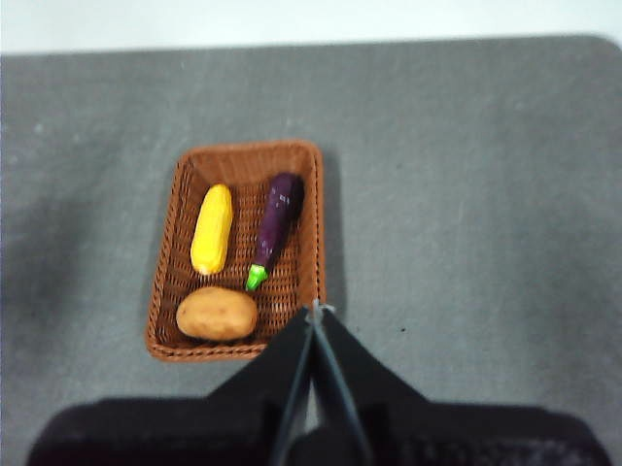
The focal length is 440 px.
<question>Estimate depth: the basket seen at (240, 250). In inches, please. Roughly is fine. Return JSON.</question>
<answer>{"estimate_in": 22}</answer>
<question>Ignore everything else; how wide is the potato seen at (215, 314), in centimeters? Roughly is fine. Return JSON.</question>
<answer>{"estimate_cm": 6}</answer>
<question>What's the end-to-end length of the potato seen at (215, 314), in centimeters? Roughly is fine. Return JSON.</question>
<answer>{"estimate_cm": 8}</answer>
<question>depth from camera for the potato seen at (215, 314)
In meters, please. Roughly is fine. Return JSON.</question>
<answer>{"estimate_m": 0.47}</answer>
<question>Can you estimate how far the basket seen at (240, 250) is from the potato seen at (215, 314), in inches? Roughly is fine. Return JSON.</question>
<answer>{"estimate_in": 5}</answer>
